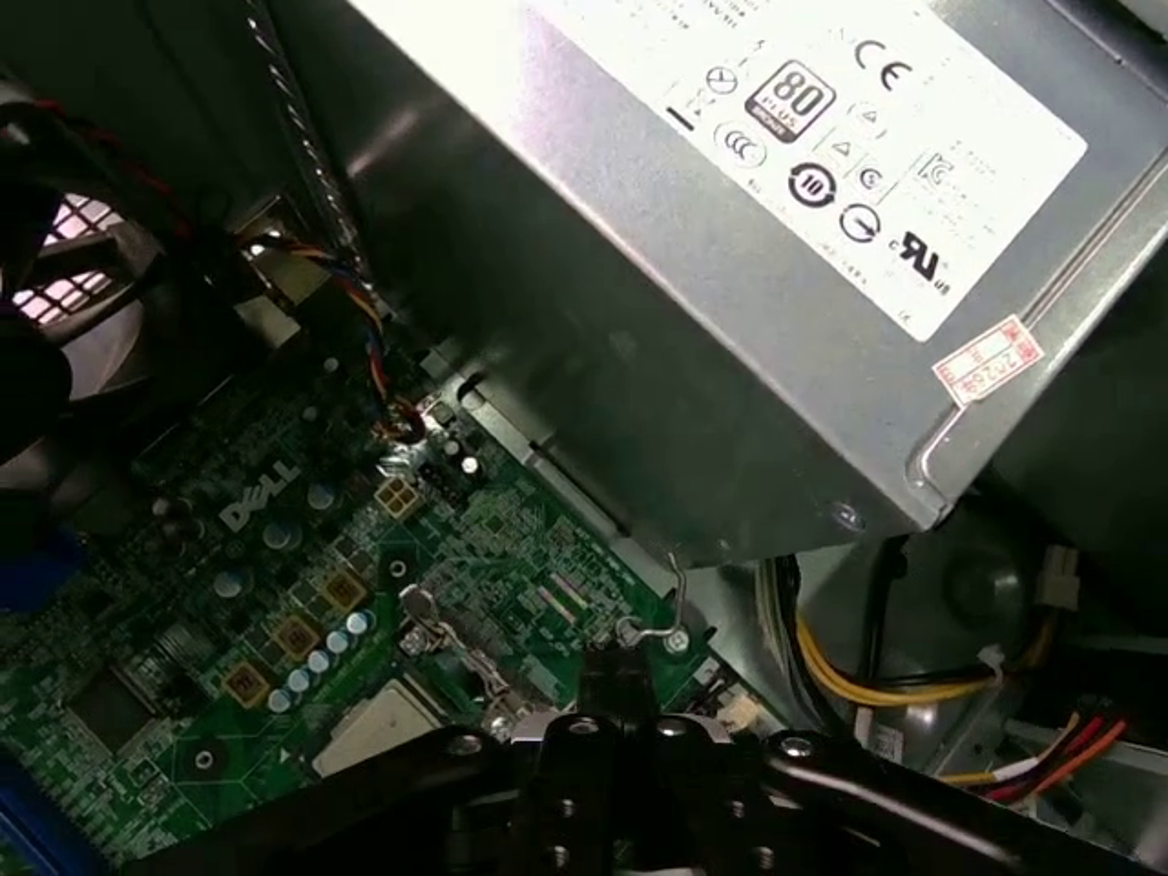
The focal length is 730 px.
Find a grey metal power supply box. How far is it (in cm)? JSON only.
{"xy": [780, 250], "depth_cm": 9.6}
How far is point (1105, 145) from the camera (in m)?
0.10
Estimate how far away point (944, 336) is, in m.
0.10
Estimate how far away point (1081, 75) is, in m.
0.10
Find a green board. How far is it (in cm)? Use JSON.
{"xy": [530, 588], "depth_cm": 22.4}
